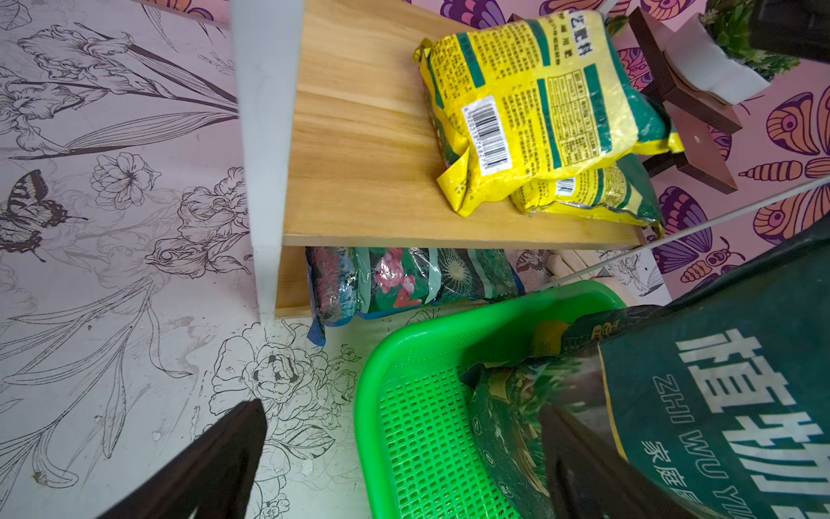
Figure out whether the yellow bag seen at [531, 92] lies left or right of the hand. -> Right.
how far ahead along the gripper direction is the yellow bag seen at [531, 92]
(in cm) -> 11.4 centimetres.
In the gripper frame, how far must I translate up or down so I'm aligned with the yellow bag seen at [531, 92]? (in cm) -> 9.0 centimetres up.
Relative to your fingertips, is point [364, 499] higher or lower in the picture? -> Lower.
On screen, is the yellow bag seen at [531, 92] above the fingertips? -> Yes.
